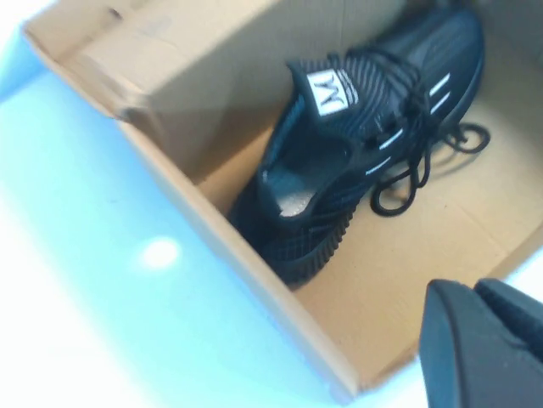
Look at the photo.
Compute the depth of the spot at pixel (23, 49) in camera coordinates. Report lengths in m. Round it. 0.46 m
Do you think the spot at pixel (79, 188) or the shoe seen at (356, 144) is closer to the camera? the shoe seen at (356, 144)
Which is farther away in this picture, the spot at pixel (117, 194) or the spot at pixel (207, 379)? the spot at pixel (117, 194)
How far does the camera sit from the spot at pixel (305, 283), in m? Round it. 0.39 m
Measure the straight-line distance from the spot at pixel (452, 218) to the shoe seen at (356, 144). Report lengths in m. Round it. 0.11 m
